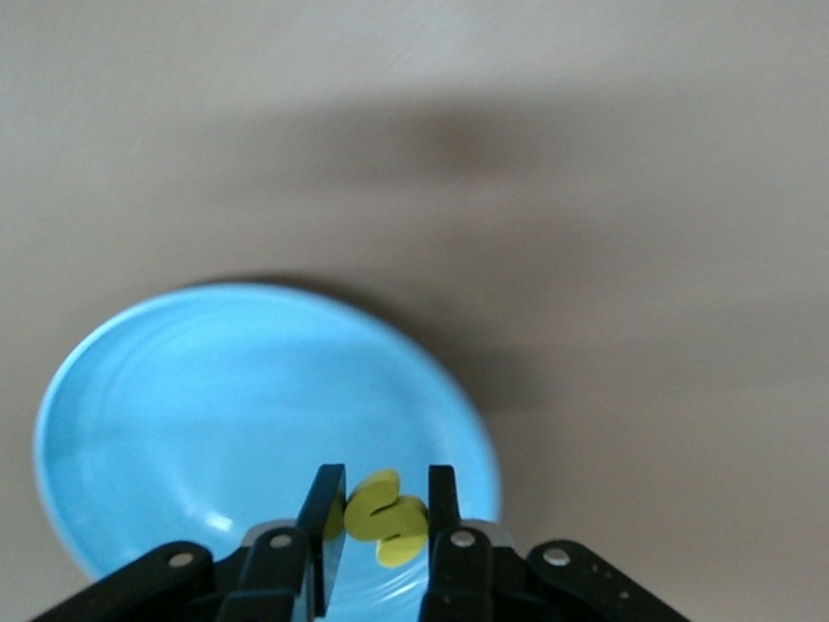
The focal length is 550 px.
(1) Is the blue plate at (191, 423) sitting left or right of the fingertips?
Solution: left
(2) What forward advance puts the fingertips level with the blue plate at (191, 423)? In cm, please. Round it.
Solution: 8
